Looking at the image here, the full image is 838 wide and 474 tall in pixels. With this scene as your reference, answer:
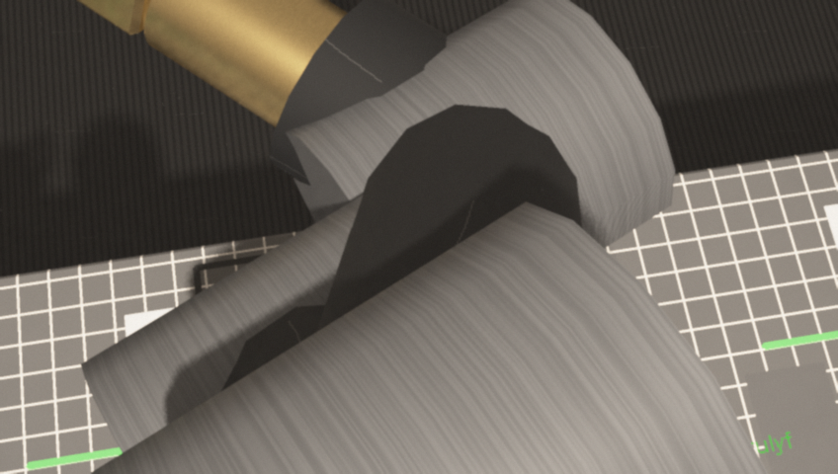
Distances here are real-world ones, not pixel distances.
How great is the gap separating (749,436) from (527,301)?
0.37 metres

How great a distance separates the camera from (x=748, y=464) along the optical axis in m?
0.24

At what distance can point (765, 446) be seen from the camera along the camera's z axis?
58.0cm

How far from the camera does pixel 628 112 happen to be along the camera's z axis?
0.44 m

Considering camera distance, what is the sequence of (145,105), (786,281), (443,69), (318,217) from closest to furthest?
(443,69) < (318,217) < (786,281) < (145,105)

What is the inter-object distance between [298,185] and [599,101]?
0.435ft

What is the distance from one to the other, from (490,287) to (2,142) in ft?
5.13

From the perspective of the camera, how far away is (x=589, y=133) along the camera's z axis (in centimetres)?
43.3

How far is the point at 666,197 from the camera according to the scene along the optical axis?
1.526 ft

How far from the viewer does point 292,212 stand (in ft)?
5.41

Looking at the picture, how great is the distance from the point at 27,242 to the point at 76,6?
14.70 inches

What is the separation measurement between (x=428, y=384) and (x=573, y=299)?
34 millimetres

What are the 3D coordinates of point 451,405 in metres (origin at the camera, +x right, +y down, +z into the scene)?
(0.006, 0.033, 0.234)

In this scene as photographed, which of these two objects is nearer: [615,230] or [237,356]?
[237,356]

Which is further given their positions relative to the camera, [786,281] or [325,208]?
[786,281]

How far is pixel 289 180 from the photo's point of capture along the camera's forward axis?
166.8cm

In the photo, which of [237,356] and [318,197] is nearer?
[237,356]

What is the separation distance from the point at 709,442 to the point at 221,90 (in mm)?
299

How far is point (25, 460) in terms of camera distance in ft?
1.90

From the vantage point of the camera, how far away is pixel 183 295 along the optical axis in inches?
23.97

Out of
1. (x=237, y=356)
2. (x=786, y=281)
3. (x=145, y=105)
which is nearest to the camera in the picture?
(x=237, y=356)

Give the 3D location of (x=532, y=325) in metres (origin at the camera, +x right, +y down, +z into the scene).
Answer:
(0.023, 0.018, 0.243)

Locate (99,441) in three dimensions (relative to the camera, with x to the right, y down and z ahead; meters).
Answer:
(-0.153, 0.098, 0.581)
